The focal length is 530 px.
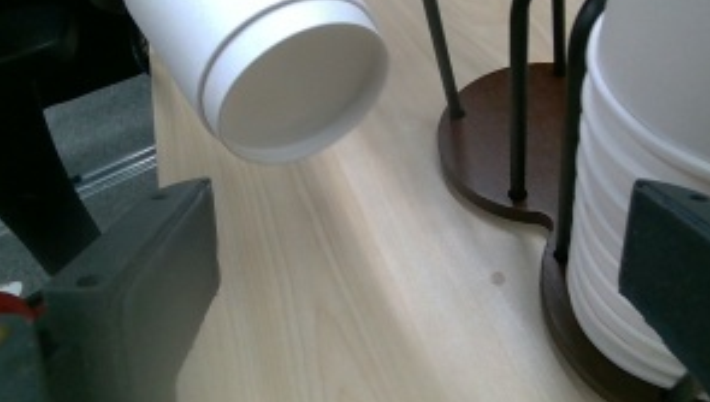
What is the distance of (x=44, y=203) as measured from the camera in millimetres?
478

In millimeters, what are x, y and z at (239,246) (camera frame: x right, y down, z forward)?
(-61, 24, 281)

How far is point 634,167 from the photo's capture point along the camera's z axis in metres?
0.119

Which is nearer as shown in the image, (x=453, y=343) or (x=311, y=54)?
(x=311, y=54)

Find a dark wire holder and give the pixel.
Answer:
[487, 148]

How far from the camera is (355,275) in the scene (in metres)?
0.251

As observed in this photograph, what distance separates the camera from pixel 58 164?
47.9 cm

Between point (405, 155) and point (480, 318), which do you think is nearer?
point (480, 318)

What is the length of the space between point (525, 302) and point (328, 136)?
0.363ft

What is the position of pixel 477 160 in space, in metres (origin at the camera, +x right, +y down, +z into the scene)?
(0.062, -0.021, 0.261)

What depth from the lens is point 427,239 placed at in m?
0.253

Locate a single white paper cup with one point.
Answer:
[246, 18]

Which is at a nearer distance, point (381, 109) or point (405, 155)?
point (405, 155)

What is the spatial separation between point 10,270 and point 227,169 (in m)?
1.204

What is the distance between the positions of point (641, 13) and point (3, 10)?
1.553 ft

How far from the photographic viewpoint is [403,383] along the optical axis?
214 mm

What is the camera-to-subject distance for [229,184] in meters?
0.312

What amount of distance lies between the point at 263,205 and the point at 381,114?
90 millimetres

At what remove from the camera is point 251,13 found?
141 mm
